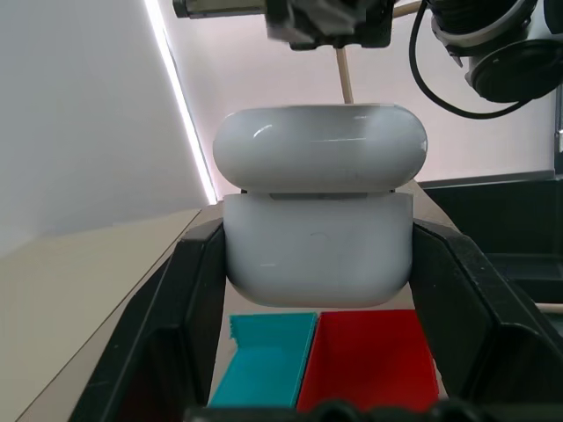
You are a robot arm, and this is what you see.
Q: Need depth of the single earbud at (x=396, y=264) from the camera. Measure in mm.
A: not visible
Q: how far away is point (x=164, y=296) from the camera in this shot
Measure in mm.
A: 64 millimetres
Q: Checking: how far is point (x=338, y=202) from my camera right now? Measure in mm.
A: 86 millimetres
